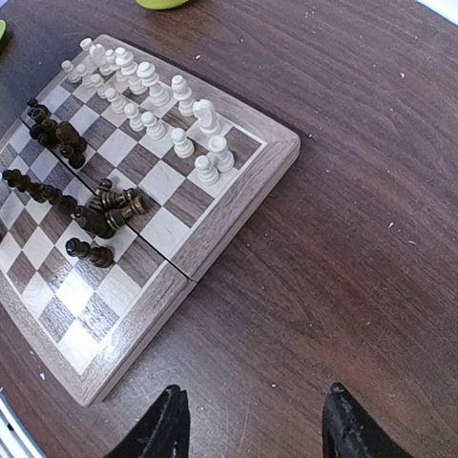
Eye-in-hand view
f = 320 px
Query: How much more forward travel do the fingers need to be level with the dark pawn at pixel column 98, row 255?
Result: Ignoring sideways offset, the dark pawn at pixel column 98, row 255 is ahead of the fingertips along the gripper's pointing direction by 5.3 in.
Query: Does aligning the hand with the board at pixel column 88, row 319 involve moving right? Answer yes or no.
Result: No.
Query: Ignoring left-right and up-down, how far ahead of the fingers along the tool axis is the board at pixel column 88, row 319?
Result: Measured along the approach axis, the fingertips are short of the board at pixel column 88, row 319 by 4.6 in.
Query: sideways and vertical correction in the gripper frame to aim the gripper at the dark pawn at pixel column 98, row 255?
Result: In the tool frame, pointing the fingers straight at the dark pawn at pixel column 98, row 255 calls for a shift of 4.5 in left and 0.9 in down.
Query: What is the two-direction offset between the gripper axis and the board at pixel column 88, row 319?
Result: In gripper coordinates, pointing the fingers straight at the board at pixel column 88, row 319 calls for a shift of 5.1 in left and 2.8 in down.
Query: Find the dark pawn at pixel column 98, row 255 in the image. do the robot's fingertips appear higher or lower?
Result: In the image, the robot's fingertips appear lower than the dark pawn at pixel column 98, row 255.
